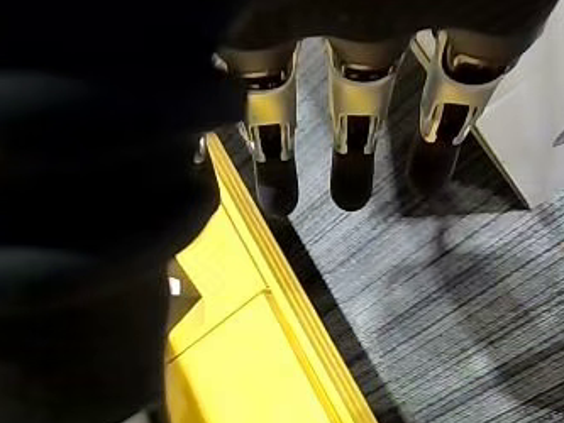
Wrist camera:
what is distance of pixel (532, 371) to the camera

roughly 19.6 in

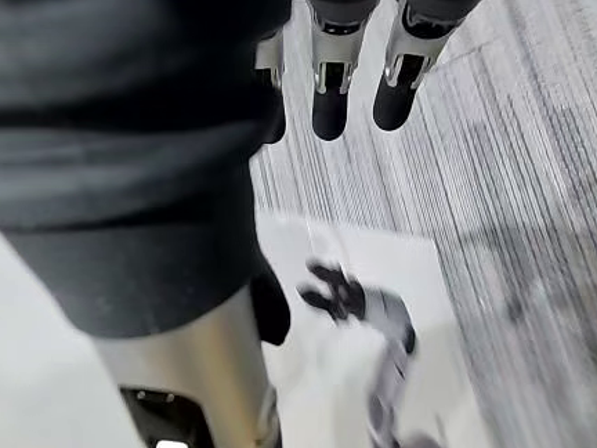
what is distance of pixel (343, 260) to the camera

roughly 14.2 in

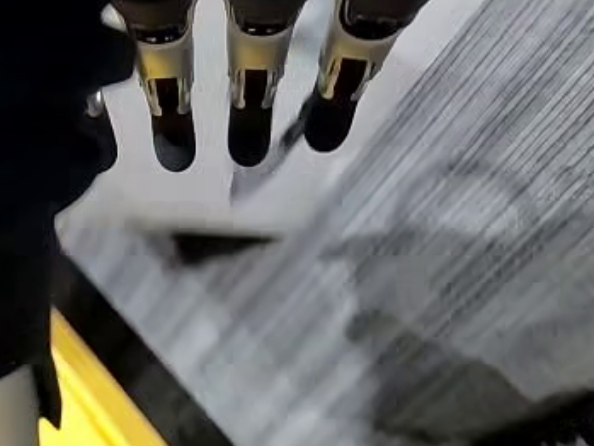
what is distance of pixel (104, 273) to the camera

roughly 27.7 in

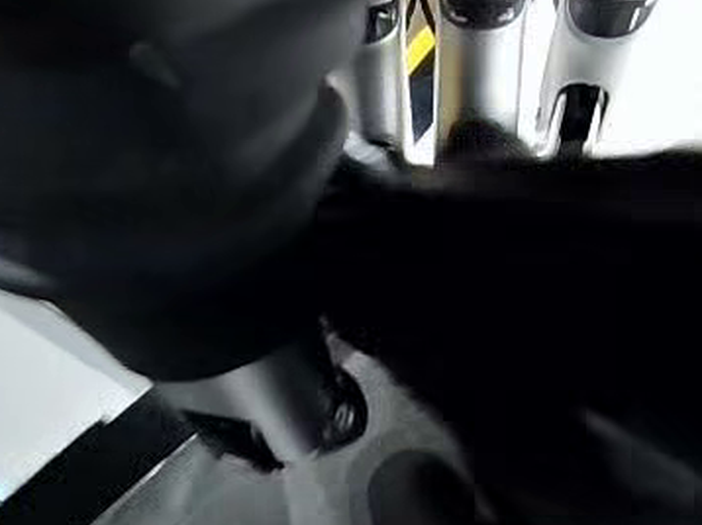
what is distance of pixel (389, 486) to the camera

roughly 3.6 in

